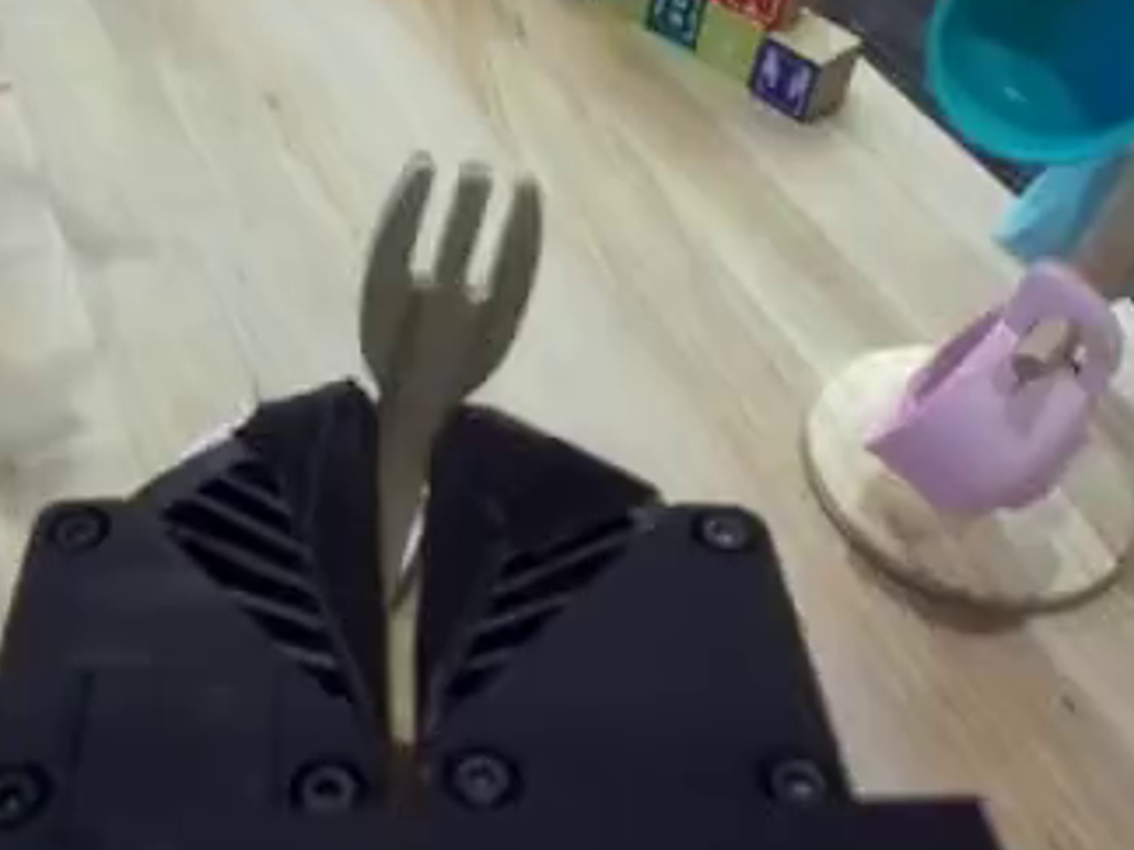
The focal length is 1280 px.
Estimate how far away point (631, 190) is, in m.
0.504
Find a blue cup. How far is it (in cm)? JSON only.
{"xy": [1062, 8], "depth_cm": 31.0}
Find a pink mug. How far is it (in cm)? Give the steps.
Location: (985, 435)
Opposite edges: (922, 493), (1107, 307)
Span in the image = sqrt((1107 - 922)^2 + (493 - 307)^2) = 262 px
Actual span: about 6.5 cm
Distance = focal length * actual span / span in the image = 1280 * 6.5 / 262 = 31.8 cm
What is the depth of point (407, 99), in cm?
54.2
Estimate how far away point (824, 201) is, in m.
0.502
